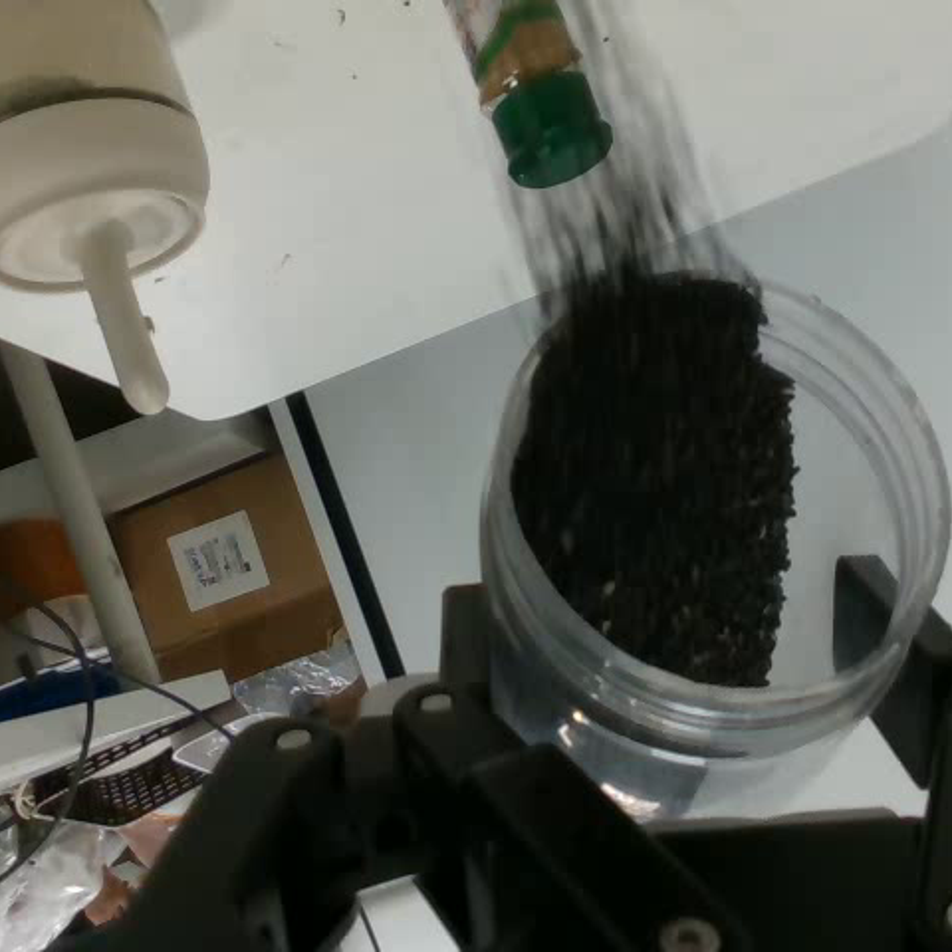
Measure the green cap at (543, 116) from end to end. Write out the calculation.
Physical size ~ 3.4 cm
Edges: (527, 82), (573, 177)
Size in the image = sqrt((573 - 527)**2 + (177 - 82)**2) = 106 px
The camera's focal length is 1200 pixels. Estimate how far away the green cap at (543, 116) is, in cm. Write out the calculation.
Depth = focal length * physical size / size in the image = 1200 * 3.4 / 106 = 38.5 cm
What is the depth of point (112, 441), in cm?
132.5
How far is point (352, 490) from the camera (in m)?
1.138
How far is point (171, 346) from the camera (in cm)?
73.0
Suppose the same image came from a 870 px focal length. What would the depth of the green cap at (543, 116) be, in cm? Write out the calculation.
Depth = focal length * physical size / size in the image = 870 * 3.4 / 106 = 27.9 cm
